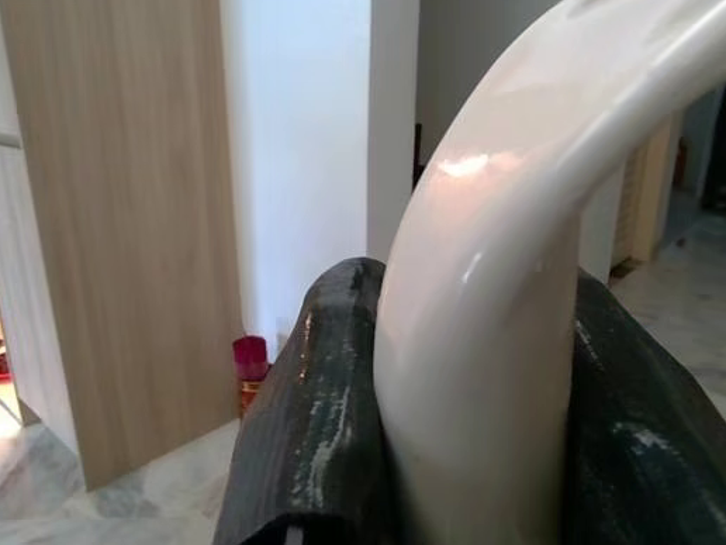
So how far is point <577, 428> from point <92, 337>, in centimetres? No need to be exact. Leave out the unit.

126

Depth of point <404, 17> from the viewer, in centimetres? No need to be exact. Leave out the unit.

103

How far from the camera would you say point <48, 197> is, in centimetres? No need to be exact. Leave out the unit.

107

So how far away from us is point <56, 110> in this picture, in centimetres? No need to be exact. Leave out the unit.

104

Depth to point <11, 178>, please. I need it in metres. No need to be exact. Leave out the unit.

1.09

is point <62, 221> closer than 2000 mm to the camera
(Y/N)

Y.

